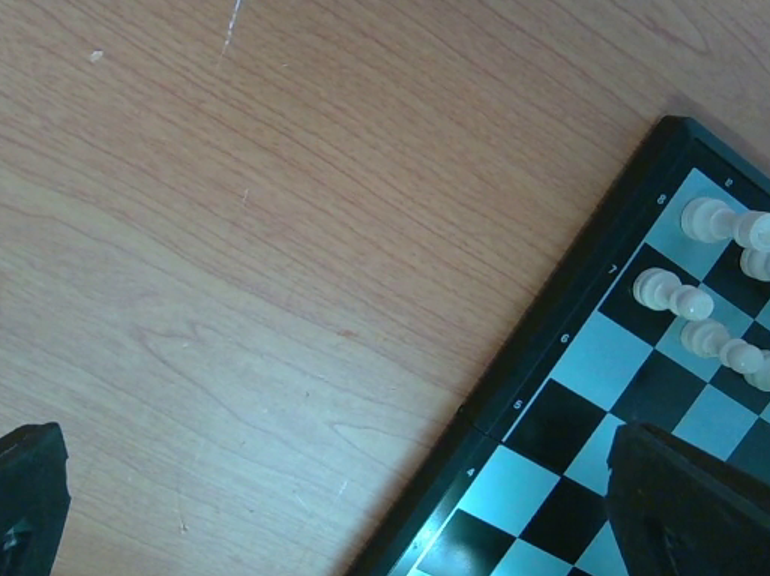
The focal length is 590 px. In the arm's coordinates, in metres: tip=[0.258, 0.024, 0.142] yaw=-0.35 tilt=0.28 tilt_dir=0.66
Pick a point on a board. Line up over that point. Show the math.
Board: pixel (497, 524)
Spot straight below the gripper: (285, 274)
Error right in the picture ≈ 0.083 m
Error up in the picture ≈ -0.106 m
Picture right, in the arm's axes = (cos(yaw), sin(yaw)) = (cos(-0.35), sin(-0.35)) = (0.939, -0.343)
Picture up, in the arm's axes = (-sin(yaw), cos(yaw)) = (0.343, 0.939)
Move = error right · picture right + error up · picture up = 0.083 · (0.939, -0.343) + (-0.106) · (0.343, 0.939) = (0.042, -0.128) m
Goal = tip + move = (0.258, 0.024) + (0.042, -0.128) = (0.300, -0.104) m
Length of the move = √(0.042² + (-0.128)²) = 0.135 m
Lined up before the move (within 0.02 m)? 0.135 ≥ 0.02, so no
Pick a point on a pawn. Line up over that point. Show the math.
Pawn: pixel (658, 290)
Spot straight below the gripper: (285, 274)
Error right in the picture ≈ 0.136 m
Error up in the picture ≈ -0.006 m
Picture right, in the arm's axes = (cos(yaw), sin(yaw)) = (cos(-0.35), sin(-0.35)) = (0.939, -0.343)
Picture up, in the arm's axes = (-sin(yaw), cos(yaw)) = (0.343, 0.939)
Move = error right · picture right + error up · picture up = 0.136 · (0.939, -0.343) + (-0.006) · (0.343, 0.939) = (0.126, -0.052) m
Goal = tip + move = (0.258, 0.024) + (0.126, -0.052) = (0.384, -0.028) m
Length of the move = √(0.126² + (-0.052)²) = 0.136 m
Lined up before the move (within 0.02 m)? 0.136 ≥ 0.02, so no
